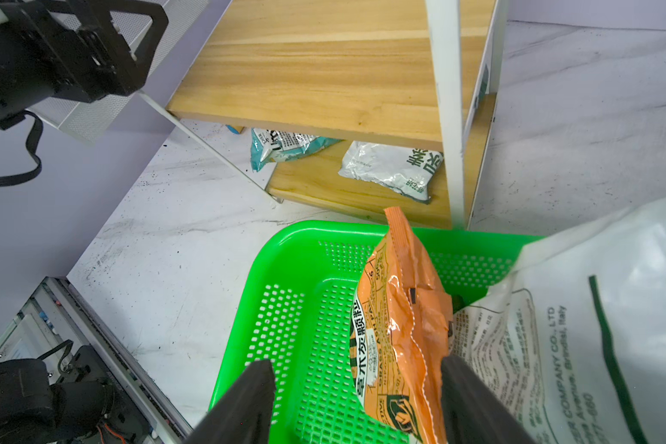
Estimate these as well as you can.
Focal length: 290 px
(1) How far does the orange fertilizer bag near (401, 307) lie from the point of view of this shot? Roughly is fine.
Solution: Roughly 19 cm
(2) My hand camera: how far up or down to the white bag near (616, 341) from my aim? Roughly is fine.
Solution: Up: 1 cm
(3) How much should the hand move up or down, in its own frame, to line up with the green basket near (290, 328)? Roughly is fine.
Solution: Down: 19 cm
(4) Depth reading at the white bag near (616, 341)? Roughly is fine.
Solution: Roughly 9 cm
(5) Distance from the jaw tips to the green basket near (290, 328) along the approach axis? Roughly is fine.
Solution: Roughly 19 cm
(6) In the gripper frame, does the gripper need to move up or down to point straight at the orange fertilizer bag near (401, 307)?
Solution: Down
